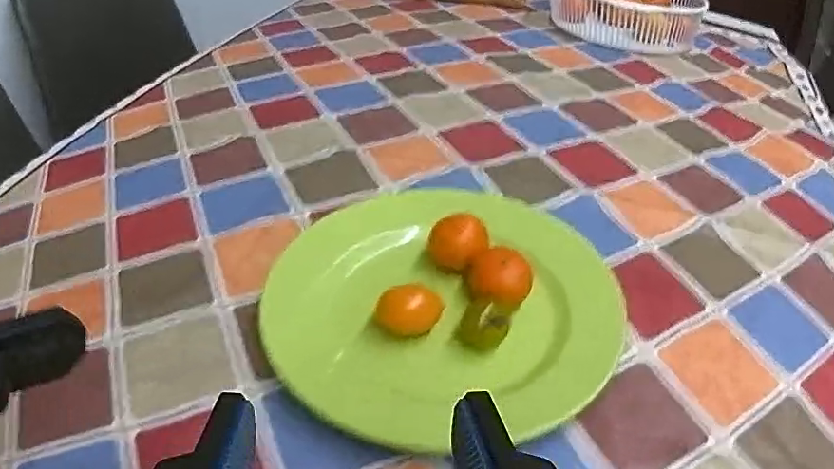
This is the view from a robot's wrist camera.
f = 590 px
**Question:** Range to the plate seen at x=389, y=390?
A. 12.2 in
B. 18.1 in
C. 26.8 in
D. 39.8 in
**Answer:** A. 12.2 in

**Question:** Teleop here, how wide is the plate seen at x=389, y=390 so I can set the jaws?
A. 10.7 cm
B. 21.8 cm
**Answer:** B. 21.8 cm

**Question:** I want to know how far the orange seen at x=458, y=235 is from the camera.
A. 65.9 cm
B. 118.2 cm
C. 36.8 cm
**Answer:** C. 36.8 cm

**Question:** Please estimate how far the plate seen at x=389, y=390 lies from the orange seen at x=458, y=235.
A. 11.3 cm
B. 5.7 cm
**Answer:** A. 11.3 cm

